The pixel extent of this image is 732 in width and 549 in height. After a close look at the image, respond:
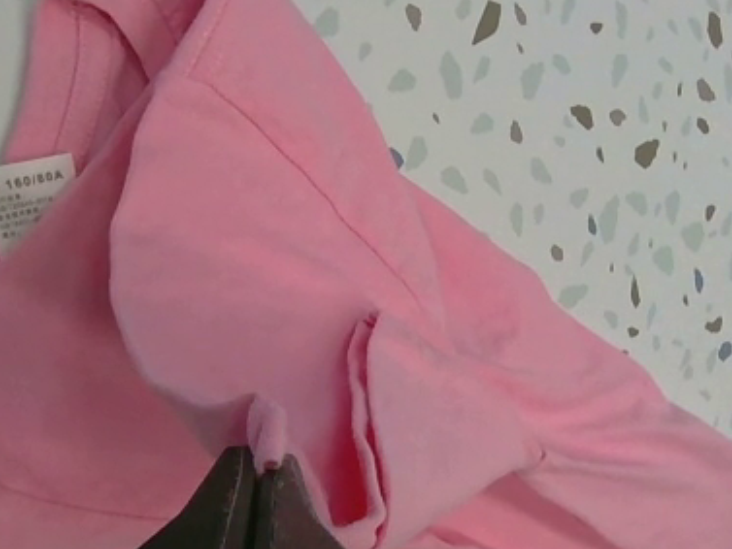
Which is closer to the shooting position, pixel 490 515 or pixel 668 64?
pixel 490 515

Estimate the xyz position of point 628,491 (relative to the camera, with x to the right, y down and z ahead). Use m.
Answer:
(0.140, 0.117, 0.409)

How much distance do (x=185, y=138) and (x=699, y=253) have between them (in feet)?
1.159

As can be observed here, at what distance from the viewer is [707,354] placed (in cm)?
48.8

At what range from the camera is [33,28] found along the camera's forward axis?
240 mm

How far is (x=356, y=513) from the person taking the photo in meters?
0.246

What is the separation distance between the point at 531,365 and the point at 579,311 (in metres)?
0.064

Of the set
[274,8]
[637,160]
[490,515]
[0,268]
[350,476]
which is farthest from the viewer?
[637,160]

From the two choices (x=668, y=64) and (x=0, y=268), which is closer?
(x=0, y=268)

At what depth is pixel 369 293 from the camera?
0.286 meters

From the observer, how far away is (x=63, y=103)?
24.4 cm

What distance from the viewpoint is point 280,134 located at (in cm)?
27.0

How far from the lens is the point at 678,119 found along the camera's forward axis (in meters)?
0.464

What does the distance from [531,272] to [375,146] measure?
0.114 m

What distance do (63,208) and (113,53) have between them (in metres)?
0.057

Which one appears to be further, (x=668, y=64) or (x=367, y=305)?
(x=668, y=64)

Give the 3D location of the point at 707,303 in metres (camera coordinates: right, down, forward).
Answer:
(0.211, 0.019, 0.487)

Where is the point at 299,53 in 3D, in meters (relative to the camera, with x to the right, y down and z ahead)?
(-0.024, -0.080, 0.280)

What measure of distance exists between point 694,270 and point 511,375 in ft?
0.626

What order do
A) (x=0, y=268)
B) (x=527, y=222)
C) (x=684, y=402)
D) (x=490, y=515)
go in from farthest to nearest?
(x=684, y=402), (x=527, y=222), (x=490, y=515), (x=0, y=268)

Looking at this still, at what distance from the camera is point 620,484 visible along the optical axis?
40.3 centimetres

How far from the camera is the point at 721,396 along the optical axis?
499 mm

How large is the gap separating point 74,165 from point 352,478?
0.138m
